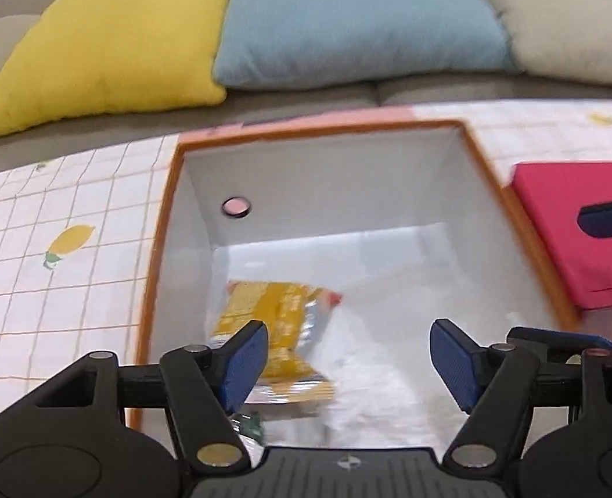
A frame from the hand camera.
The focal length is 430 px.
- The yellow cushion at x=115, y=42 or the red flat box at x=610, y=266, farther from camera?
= yellow cushion
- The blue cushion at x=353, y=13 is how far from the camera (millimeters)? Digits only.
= 506
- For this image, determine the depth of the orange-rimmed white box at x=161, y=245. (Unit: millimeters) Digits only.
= 240
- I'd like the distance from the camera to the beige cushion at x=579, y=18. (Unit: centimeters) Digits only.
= 49.9
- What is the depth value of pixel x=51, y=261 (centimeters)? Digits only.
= 38.5
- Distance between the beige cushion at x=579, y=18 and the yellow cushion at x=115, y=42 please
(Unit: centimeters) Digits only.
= 69.2
